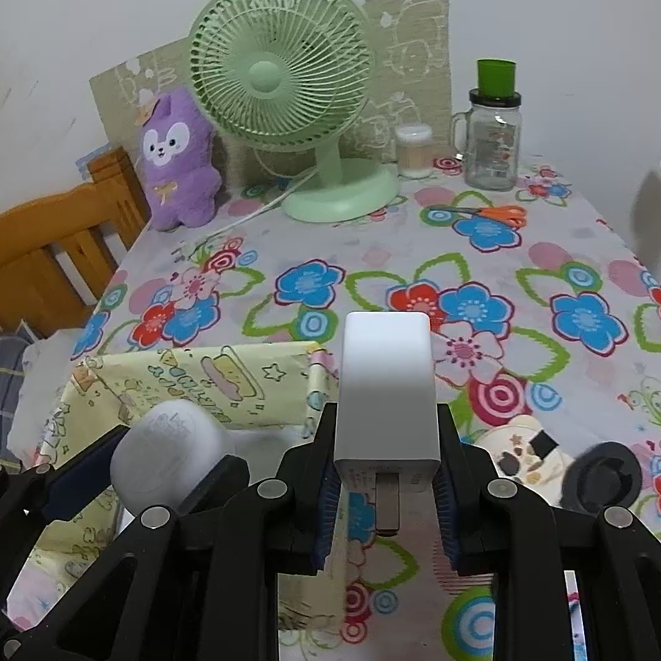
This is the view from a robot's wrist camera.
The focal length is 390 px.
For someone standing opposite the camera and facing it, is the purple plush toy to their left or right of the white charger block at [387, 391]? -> right
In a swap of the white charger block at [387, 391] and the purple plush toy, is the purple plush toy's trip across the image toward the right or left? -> right
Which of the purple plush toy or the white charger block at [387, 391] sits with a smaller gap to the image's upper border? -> the purple plush toy
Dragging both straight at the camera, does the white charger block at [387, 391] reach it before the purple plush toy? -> yes
